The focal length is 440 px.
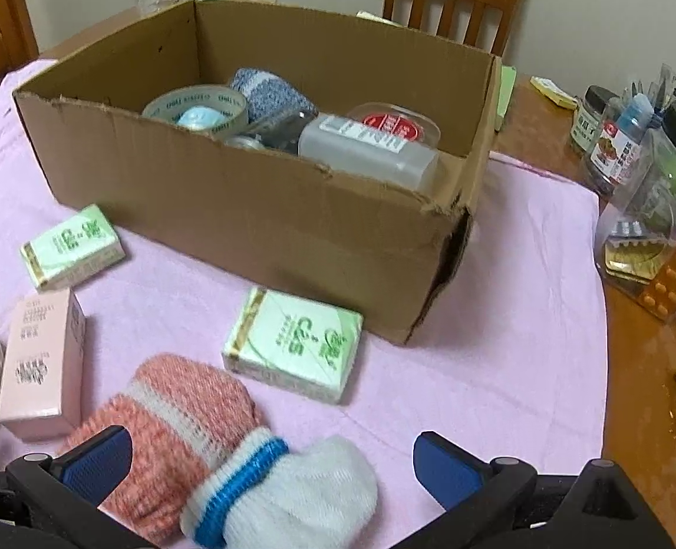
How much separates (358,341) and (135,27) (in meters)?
0.32

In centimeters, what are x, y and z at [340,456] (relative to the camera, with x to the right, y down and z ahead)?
(0.2, 7.7, 17.6)

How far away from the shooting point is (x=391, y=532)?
17.6 centimetres

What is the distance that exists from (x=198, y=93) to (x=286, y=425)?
10.41 inches

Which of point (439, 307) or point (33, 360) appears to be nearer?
point (33, 360)

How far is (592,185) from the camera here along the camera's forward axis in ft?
1.26

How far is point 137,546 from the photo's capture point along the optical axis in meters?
0.05

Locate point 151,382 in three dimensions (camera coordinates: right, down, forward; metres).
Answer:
(-0.088, 0.050, 0.190)

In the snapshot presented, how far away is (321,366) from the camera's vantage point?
21.1 cm

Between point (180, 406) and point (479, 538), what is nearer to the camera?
point (479, 538)

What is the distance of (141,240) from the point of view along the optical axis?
27.8cm

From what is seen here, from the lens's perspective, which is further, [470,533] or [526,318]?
[526,318]

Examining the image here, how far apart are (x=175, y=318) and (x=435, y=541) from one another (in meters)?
0.21

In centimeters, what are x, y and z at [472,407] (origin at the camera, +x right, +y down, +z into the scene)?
(7.5, 7.0, 22.3)

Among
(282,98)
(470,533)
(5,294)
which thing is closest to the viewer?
(470,533)

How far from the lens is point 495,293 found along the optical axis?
277 mm

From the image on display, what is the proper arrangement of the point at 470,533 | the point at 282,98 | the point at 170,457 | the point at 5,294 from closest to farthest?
the point at 470,533
the point at 170,457
the point at 5,294
the point at 282,98

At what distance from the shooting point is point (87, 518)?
0.186 feet

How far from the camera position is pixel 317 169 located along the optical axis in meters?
0.19

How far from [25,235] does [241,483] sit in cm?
26.7

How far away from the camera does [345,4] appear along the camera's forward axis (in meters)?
1.04

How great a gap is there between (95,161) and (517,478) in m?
0.28

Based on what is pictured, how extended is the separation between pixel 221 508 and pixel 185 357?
0.299ft
